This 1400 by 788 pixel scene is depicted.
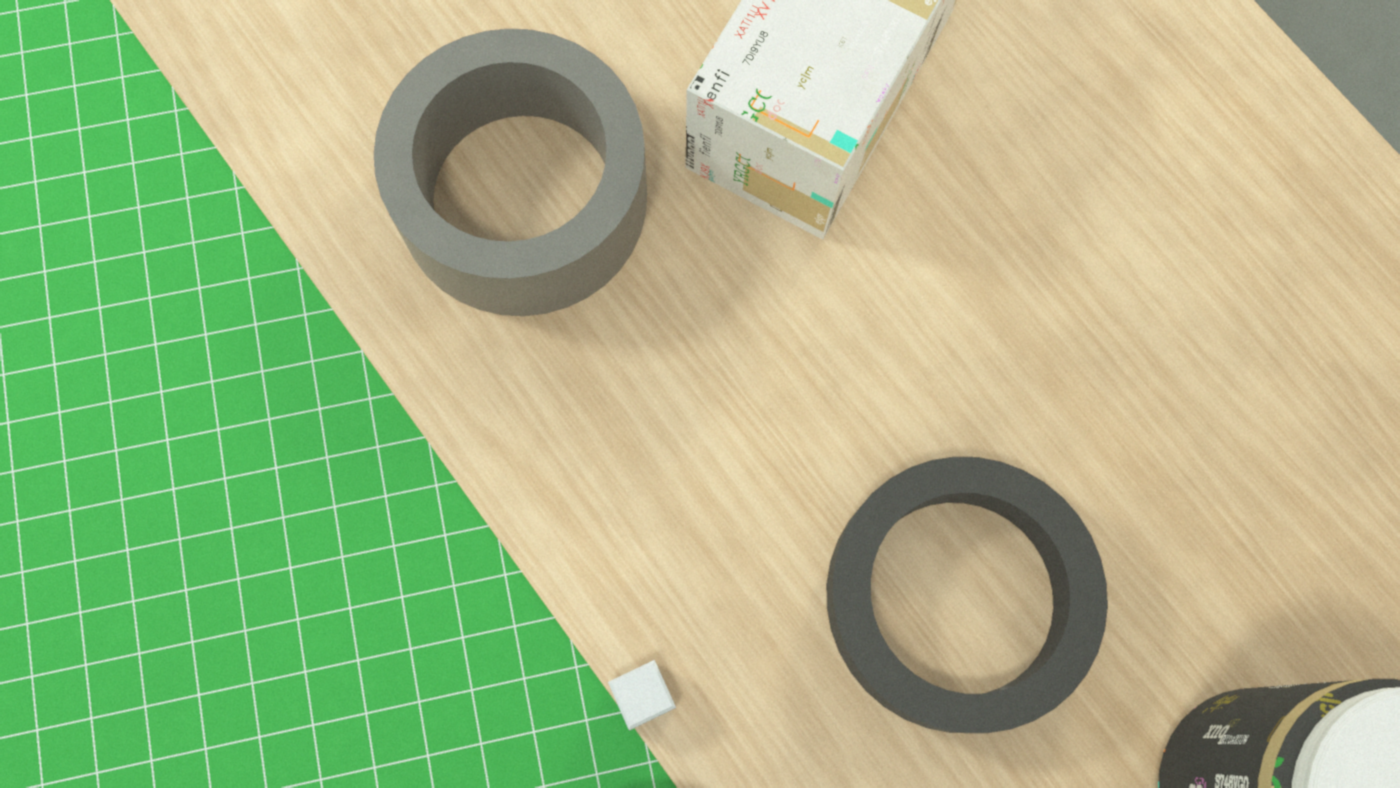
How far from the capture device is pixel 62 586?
1.716 feet

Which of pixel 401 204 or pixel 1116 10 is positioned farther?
pixel 1116 10

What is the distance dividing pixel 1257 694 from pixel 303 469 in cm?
37.2

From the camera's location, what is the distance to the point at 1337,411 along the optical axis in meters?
0.55

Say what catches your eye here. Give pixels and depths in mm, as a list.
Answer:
- cube (642, 695): 497 mm

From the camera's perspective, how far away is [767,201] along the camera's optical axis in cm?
55.6

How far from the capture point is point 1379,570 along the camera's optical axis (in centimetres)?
53.3

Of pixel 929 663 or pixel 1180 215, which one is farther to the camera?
pixel 1180 215

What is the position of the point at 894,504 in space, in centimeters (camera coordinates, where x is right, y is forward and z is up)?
(7.5, 51.1, -4.3)

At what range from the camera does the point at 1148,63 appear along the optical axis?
58.6 cm

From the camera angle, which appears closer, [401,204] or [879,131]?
[401,204]

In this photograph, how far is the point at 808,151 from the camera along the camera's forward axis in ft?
1.62

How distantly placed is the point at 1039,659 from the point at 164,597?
343mm

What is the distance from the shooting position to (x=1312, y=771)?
393 mm

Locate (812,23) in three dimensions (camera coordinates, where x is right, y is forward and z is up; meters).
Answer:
(0.043, 0.507, 0.142)

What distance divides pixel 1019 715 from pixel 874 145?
0.788ft

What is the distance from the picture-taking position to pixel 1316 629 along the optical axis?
52.6cm

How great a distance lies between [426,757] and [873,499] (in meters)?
0.20
